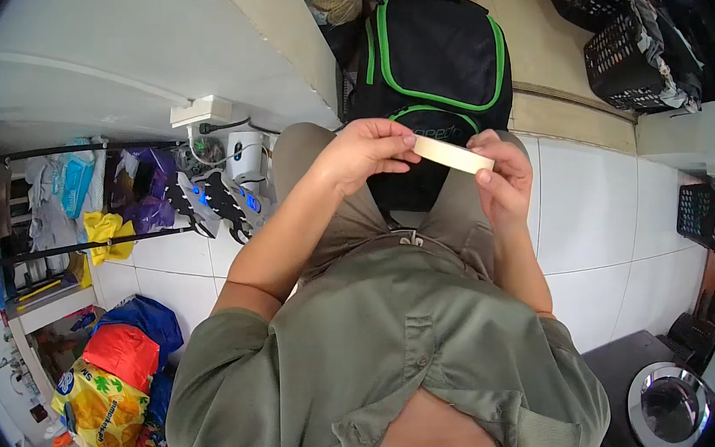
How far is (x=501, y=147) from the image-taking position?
220mm

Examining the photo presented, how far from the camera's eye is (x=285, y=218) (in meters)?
0.28

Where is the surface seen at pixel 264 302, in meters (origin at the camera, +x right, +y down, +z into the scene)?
(-0.112, 0.096, 0.300)

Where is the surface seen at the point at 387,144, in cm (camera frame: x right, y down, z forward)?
(3.1, -8.2, 26.9)

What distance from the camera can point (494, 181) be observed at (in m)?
0.23

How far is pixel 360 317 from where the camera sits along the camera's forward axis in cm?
21.9

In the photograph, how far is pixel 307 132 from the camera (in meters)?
0.45

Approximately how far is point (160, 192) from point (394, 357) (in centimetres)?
84.7

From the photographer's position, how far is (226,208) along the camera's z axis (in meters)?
0.61

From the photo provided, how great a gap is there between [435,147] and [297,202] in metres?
0.15

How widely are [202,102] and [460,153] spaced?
0.47m

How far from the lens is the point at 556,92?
593 mm

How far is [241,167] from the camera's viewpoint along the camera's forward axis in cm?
74.7

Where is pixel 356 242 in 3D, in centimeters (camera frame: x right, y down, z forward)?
(-0.1, 3.2, 45.8)

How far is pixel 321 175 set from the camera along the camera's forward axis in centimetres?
26.8
